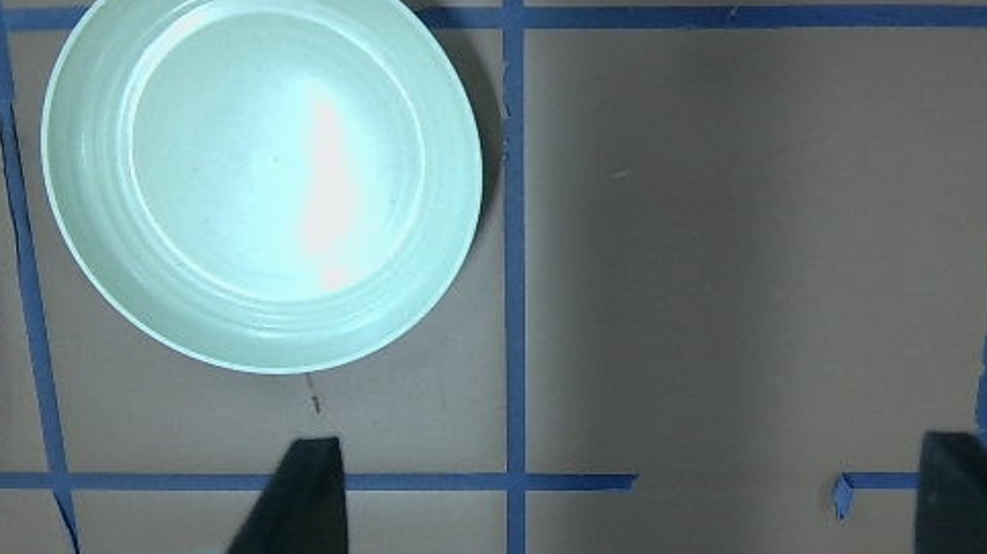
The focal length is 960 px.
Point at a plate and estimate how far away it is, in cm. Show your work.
Position in the image: (260, 140)
Edges: (71, 252), (448, 64)
Size in the image = √((448 − 71)² + (252 − 64)²) = 421 px
Actual size ≈ 19.3 cm
Distance = focal length × actual size / size in the image = 960 × 19.3 / 421 = 44.0 cm
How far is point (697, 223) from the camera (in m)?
0.458
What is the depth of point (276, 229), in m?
0.455
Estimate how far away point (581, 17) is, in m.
0.433
